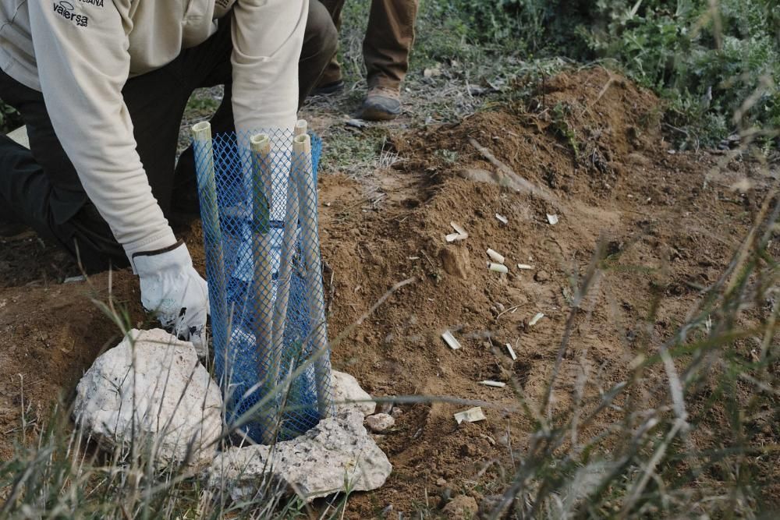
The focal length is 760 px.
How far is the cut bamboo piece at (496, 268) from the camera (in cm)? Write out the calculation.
Endpoints: (487, 266), (508, 270)
True size ≈ 8.3 cm
Size in the image = sqrt((508 - 487)^2 + (270 - 266)^2) = 21 px
Depth = focal length * true size / size in the image = 760 * 8.3 / 21 = 300.4 cm
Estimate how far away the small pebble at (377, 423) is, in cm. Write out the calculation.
Endpoints: (364, 423), (395, 423)
True size ≈ 9.2 cm
Size in the image = 395 - 364 = 31 px
Depth = focal length * true size / size in the image = 760 * 9.2 / 31 = 225.5 cm
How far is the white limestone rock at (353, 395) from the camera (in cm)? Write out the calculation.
Endpoints: (341, 371), (341, 412)
True size ≈ 12.5 cm
Size in the image = 412 - 371 = 41 px
Depth = focal length * true size / size in the image = 760 * 12.5 / 41 = 231.7 cm
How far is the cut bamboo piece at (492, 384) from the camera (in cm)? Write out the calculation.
Endpoints: (479, 382), (506, 385)
True size ≈ 8.6 cm
Size in the image = sqrt((506 - 479)^2 + (385 - 382)^2) = 27 px
Depth = focal length * true size / size in the image = 760 * 8.6 / 27 = 242.1 cm
